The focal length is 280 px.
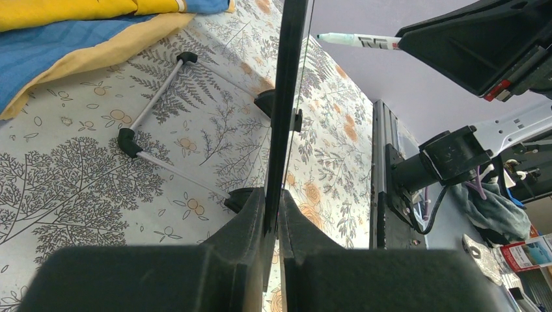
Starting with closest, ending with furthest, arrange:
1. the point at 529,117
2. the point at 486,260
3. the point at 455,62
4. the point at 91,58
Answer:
the point at 91,58
the point at 455,62
the point at 529,117
the point at 486,260

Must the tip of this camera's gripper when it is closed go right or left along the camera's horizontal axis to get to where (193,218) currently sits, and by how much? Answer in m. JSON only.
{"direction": "left", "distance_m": 0.067}

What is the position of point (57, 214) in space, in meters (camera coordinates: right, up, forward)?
(-0.135, -0.034, 0.169)

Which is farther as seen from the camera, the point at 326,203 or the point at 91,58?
the point at 326,203

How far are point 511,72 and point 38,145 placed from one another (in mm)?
350

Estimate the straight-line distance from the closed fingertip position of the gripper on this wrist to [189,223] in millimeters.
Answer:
107

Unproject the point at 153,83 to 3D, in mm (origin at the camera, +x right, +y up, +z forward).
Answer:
(-121, 74, 272)

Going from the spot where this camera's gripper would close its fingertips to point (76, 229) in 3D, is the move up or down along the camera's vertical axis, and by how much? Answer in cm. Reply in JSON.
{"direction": "down", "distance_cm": 2.5}

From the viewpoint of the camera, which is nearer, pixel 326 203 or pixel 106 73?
pixel 106 73

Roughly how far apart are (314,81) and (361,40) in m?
0.311

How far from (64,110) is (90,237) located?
9.7 cm

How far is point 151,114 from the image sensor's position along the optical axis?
253mm

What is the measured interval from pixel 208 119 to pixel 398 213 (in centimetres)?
35.8

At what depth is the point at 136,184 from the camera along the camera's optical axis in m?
0.212

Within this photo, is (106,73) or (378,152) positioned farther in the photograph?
(378,152)

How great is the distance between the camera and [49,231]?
0.163 meters

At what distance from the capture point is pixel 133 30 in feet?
0.823

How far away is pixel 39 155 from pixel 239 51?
29.8 cm

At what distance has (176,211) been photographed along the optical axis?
22.3cm

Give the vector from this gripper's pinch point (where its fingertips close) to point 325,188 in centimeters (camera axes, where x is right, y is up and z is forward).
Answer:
(6.7, -2.1, 23.1)

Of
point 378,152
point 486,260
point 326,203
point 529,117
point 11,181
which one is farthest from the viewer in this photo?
point 486,260

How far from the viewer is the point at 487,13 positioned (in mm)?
206

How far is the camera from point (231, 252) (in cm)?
6.9

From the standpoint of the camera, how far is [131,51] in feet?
0.808

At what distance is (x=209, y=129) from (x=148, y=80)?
7.5cm

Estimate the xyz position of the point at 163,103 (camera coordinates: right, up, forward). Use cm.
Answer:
(-11.0, 5.4, 26.8)

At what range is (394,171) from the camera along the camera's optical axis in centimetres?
54.8
